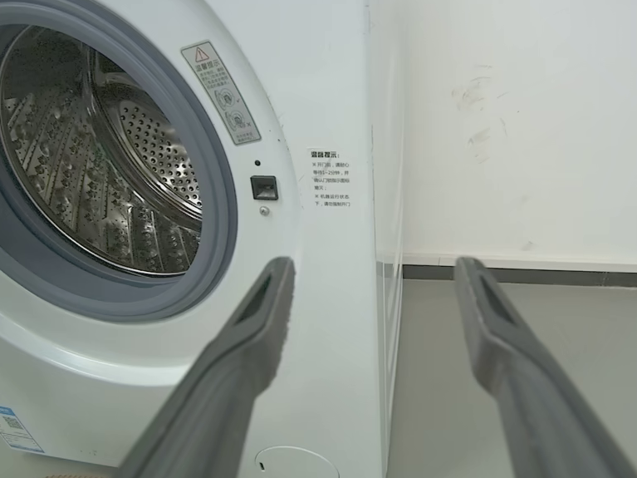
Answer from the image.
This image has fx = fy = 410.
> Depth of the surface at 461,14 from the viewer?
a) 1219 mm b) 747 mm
b
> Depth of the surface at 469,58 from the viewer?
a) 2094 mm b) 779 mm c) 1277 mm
b
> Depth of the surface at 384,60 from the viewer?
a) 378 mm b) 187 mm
a
